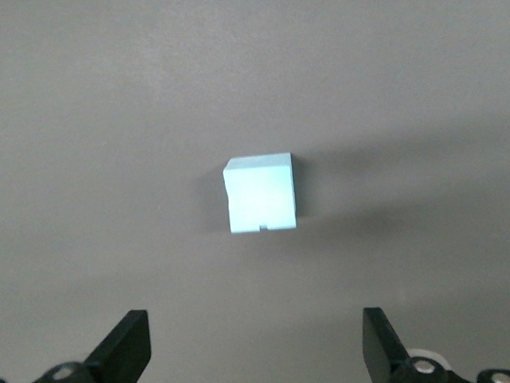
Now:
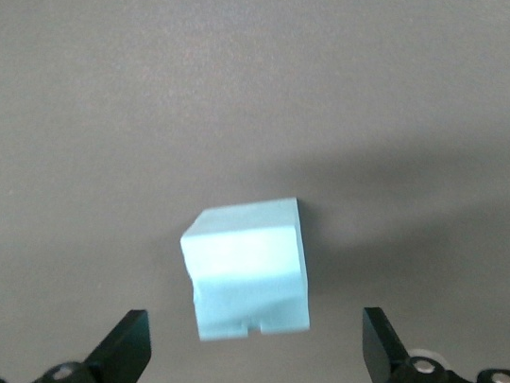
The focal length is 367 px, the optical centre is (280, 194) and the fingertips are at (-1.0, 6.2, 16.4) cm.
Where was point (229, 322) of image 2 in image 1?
[249, 223]
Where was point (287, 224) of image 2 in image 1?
[285, 165]
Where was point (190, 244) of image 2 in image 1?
[230, 174]
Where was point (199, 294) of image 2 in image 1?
[233, 205]
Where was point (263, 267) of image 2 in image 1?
[271, 189]
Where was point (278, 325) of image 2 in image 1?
[277, 225]
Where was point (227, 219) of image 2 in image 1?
[248, 162]
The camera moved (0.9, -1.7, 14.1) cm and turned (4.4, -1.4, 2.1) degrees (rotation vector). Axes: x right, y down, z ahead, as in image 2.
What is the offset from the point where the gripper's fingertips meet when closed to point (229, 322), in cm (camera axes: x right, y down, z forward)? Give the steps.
In image 1: (249, 223)
Lens distortion: small
Corrected for the turn = (249, 223) rotated by (-4.4, 1.4, -2.1) degrees = (259, 252)
Parallax in y = 252 - 322 = -70 px
Pixels from centre = 252 - 194 = 58 px
Depth = (focal length × move down - pixels from centre × move ahead) / parallax = (367 × (-1.7) - 58 × 14.1) / (-70) = (-623.9 - 817.8) / (-70) = -1441.7 / (-70) = 20.6 cm
Right of the camera = (x - centre x) × depth / focal length = (229 - 280) × 20.6 / 367 = -2.9 cm
Down from the camera = (y - centre y) × depth / focal length = (322 - 194) × 20.6 / 367 = 7.2 cm
From the fingertips = (right, down, depth) - fingertips = (-2.9, 7.2, 20.6) - (-1.0, 6.2, 16.4) = (-1.9, 1.0, 4.2) cm
Between the fingers? no
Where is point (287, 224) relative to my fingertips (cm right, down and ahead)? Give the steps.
In image 1: (285, 165)
Lens distortion: small
Corrected for the turn = (285, 165) rotated by (-4.4, 1.4, -2.1) degrees = (293, 193)
Parallax in y = 193 - 224 = -31 px
Pixels from centre = 193 - 194 = -1 px
Depth = (focal length × move down - pixels from centre × move ahead) / parallax = (367 × (-1.7) - (-1) × 14.1) / (-31) = (-623.9 - (-14.1)) / (-31) = -609.8 / (-31) = 19.7 cm
Right of the camera = (x - centre x) × depth / focal length = (287 - 280) × 19.7 / 367 = 0.4 cm
Down from the camera = (y - centre y) × depth / focal length = (224 - 194) × 19.7 / 367 = 1.6 cm
From the fingertips = (right, down, depth) - fingertips = (0.4, 1.6, 19.7) - (-1.0, 6.2, 16.4) = (1.4, -4.6, 3.3) cm
Between the fingers? no
